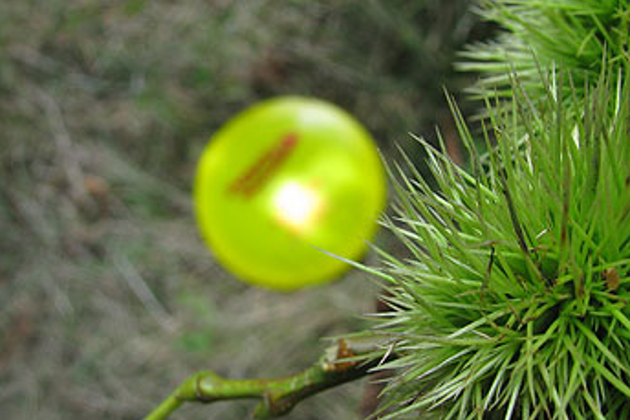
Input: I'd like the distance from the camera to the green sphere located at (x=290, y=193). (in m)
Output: 0.255 m
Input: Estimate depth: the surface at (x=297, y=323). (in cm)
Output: 30.2 cm
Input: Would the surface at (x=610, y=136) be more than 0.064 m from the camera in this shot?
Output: yes
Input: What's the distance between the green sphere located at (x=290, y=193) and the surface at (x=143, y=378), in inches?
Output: 3.1 in
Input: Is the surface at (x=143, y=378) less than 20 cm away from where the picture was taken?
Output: no
